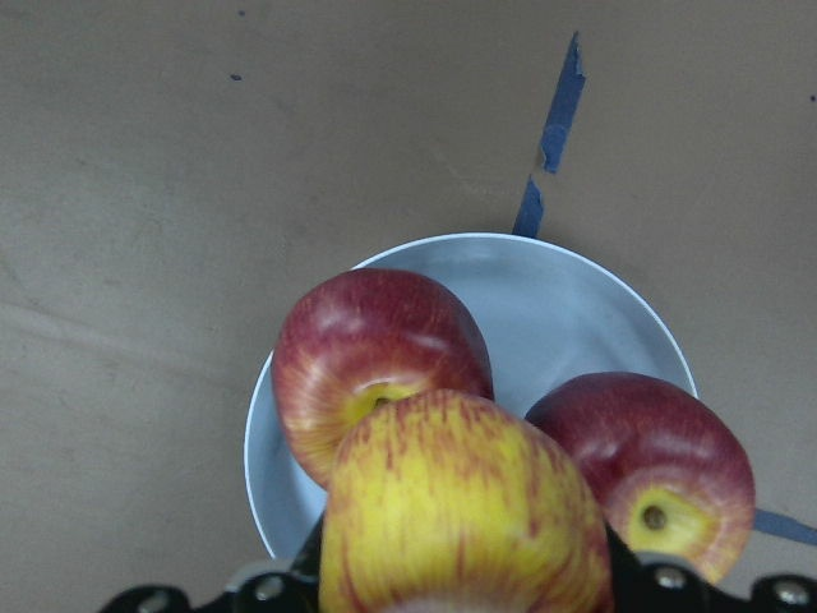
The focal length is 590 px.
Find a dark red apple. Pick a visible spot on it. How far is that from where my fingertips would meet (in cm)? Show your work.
Where the fingertips would meet: pixel (455, 521), depth ≈ 16.0 cm
Dark red apple: pixel (378, 335), depth ≈ 17.6 cm
Forward = object depth − fingertip depth = 17.6 − 16.0 = 1.6 cm
Right of the fingertips ≈ -2.2 cm
Down from the fingertips ≈ -5.0 cm
Straight-line distance = √(forward² + right² + down²) = √(1.6² + (-2.2)² + (-5.0)²) = 5.7 cm
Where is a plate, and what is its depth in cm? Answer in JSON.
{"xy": [557, 318], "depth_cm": 23.9}
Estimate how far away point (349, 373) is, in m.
0.177
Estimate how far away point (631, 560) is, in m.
0.117
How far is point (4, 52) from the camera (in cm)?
23.3
